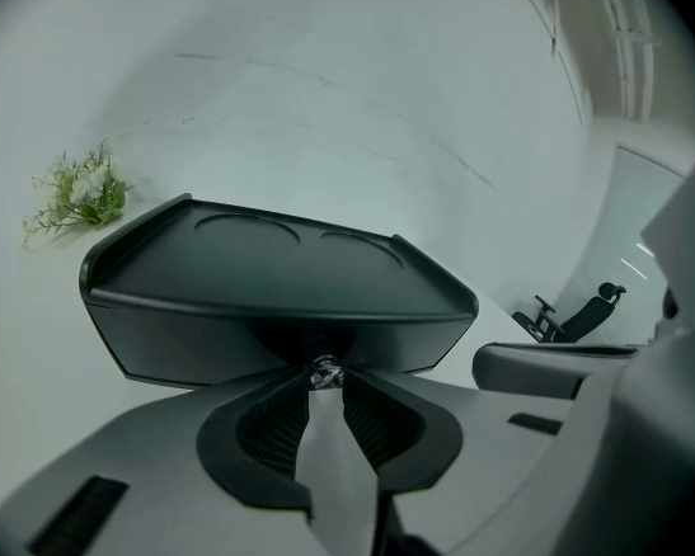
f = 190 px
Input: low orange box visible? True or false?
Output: False
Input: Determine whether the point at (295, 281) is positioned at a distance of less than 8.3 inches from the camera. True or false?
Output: True
